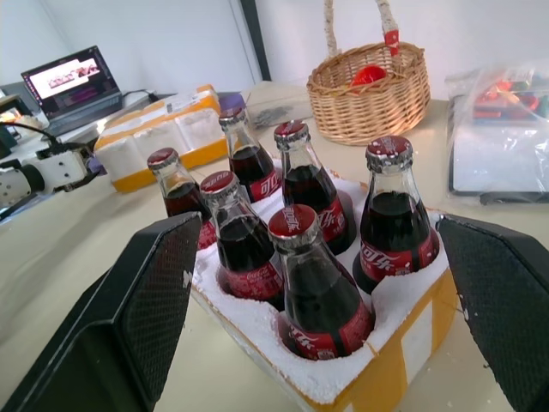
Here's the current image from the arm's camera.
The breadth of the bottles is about 36 millimetres.
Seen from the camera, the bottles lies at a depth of 175 millimetres.
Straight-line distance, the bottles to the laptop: 1694 millimetres.
